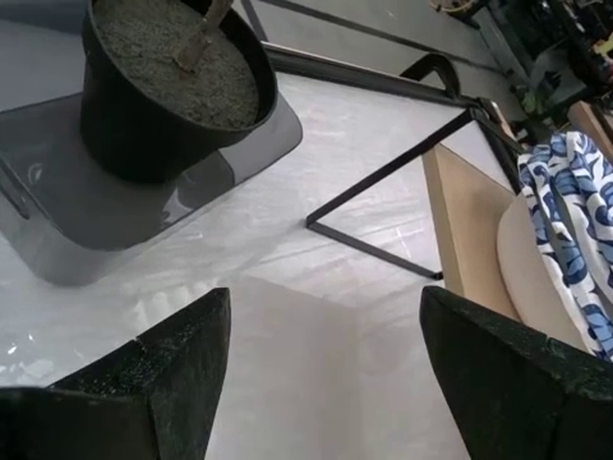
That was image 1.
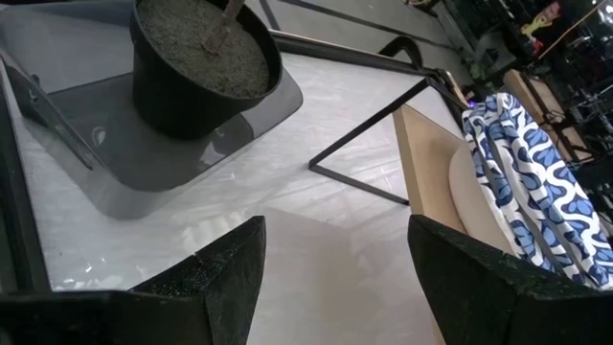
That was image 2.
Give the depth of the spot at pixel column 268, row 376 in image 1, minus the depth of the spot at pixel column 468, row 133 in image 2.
2.5 inches
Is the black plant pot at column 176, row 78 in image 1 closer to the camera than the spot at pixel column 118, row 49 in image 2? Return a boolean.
True
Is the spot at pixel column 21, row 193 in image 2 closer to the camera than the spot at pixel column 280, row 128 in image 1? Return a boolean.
True
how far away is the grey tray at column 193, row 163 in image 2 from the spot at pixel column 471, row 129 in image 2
9.7 inches
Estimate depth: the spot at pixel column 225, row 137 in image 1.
9.6 inches
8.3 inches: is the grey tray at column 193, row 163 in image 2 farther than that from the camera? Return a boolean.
True
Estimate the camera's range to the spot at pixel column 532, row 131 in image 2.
8.6 inches
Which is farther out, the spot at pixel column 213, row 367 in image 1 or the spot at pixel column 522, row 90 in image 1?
The spot at pixel column 522, row 90 in image 1
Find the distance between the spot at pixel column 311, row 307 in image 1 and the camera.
14.1 inches
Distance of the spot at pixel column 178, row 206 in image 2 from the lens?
10.9 inches
